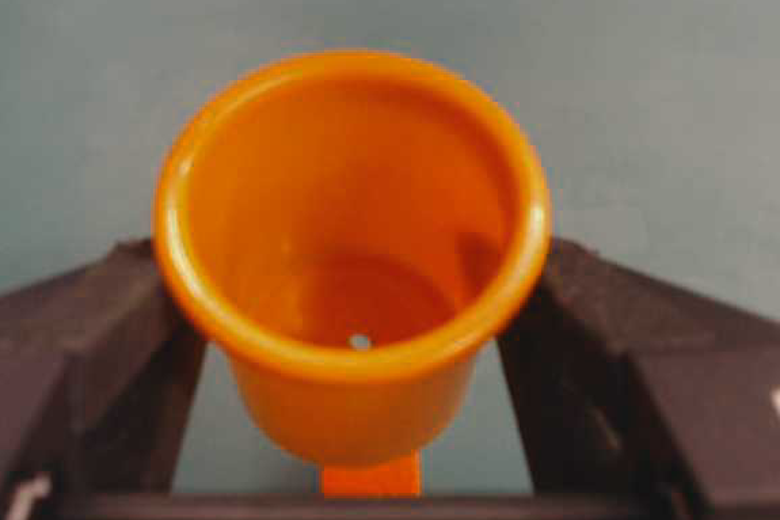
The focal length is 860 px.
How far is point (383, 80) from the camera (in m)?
0.14
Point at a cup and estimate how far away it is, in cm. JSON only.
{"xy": [353, 204], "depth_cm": 15.5}
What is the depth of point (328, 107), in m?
0.14
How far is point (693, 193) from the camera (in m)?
0.28
